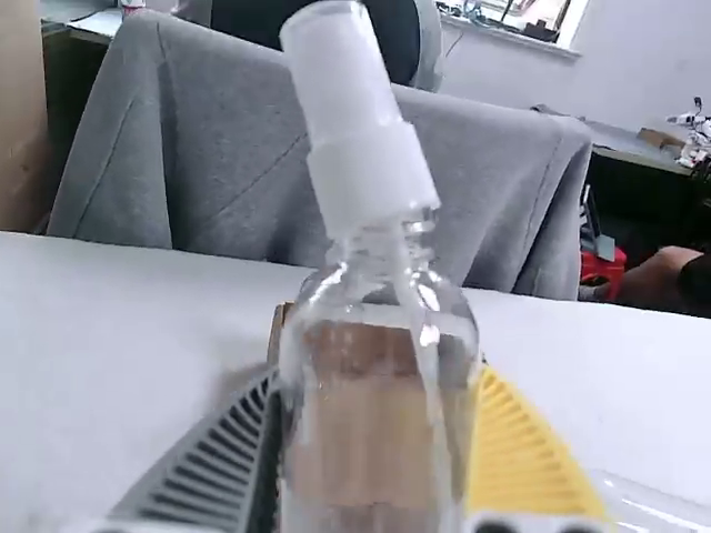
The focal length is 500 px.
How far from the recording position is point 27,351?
328mm

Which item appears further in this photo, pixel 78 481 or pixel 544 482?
pixel 78 481

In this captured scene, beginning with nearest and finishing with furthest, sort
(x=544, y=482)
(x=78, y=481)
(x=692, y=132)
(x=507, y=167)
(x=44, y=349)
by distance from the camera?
(x=544, y=482)
(x=78, y=481)
(x=44, y=349)
(x=507, y=167)
(x=692, y=132)

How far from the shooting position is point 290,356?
10.1cm

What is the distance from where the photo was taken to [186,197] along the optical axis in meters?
0.45

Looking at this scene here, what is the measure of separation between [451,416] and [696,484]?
1.238 feet

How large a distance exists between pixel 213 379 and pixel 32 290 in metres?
0.16

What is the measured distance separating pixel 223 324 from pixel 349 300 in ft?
1.06

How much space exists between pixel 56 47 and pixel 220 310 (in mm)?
910

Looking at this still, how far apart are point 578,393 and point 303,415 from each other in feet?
1.28

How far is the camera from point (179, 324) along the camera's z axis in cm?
38.4

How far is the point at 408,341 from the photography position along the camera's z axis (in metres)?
0.09

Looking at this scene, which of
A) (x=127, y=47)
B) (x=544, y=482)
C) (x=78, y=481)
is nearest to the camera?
(x=544, y=482)

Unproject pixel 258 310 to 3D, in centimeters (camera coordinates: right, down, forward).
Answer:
(-8.3, 3.6, 42.1)

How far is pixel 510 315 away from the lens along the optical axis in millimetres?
511

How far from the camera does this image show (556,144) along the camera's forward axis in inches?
19.27

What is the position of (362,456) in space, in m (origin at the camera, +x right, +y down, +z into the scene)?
(0.001, 0.034, 0.089)

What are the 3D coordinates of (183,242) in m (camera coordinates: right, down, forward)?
(-0.163, -0.024, 0.474)

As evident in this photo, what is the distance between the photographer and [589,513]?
0.08 meters

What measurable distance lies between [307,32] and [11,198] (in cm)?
102.7

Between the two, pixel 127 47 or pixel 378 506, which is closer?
pixel 378 506

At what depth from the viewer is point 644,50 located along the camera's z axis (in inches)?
97.20
